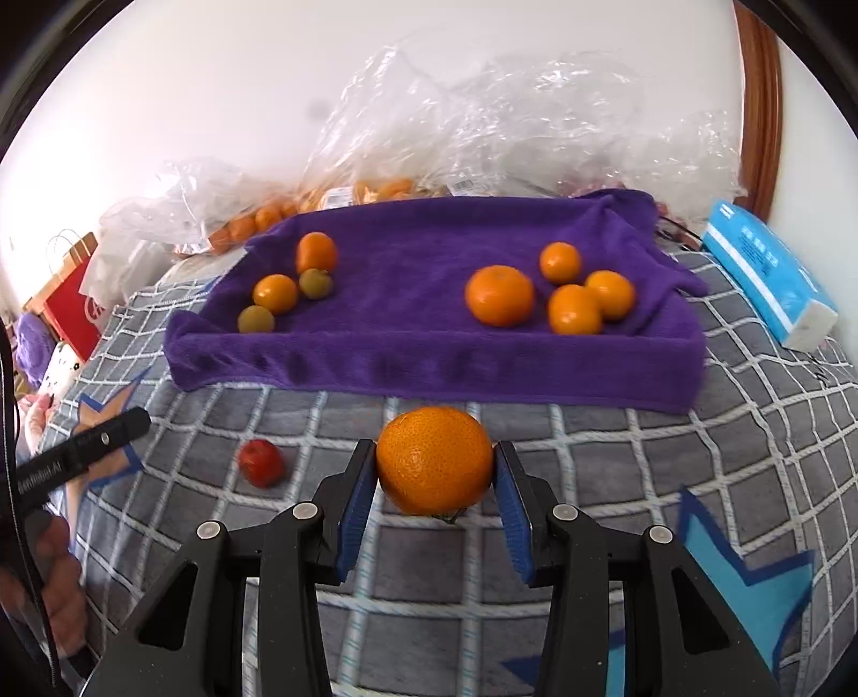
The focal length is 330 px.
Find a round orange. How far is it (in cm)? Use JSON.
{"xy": [433, 453], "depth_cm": 9.9}
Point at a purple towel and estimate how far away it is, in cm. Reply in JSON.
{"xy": [445, 359], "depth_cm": 15.5}
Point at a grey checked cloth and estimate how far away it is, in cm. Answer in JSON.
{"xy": [433, 608], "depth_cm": 9.8}
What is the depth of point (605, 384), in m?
0.15
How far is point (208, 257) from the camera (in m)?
0.37
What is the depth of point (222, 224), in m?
0.34
